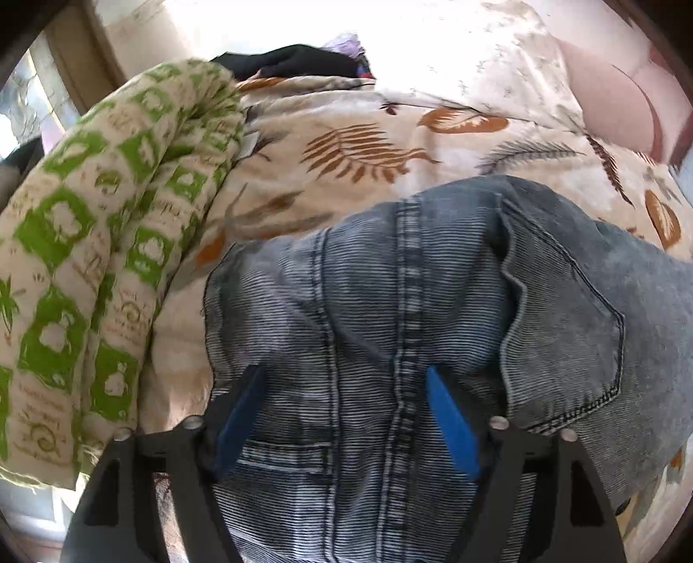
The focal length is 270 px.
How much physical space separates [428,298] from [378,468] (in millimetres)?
63

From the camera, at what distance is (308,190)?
0.23m

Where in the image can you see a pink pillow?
(616, 104)

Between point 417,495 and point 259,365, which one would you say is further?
point 259,365

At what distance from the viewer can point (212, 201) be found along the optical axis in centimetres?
24.0

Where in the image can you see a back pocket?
[564,338]

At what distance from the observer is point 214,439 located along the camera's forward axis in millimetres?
60

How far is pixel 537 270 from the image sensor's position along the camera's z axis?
93 mm

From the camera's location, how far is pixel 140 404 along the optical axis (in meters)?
0.13

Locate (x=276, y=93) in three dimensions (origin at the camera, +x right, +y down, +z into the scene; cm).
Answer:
(-11.5, -32.1, 36.0)

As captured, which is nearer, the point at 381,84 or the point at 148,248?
the point at 148,248

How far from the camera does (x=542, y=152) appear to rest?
242 mm

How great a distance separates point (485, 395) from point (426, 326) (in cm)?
3.5

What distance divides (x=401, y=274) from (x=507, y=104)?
0.40 metres

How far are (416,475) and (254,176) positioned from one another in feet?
0.96

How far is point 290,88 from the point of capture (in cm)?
35.8

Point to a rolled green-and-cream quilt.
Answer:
[108,243]

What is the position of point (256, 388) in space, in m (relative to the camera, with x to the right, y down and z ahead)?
(-0.033, 0.039, 0.089)

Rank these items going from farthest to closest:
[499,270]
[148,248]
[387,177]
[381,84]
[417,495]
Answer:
[381,84] → [387,177] → [148,248] → [499,270] → [417,495]

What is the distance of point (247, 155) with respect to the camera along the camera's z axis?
300 mm
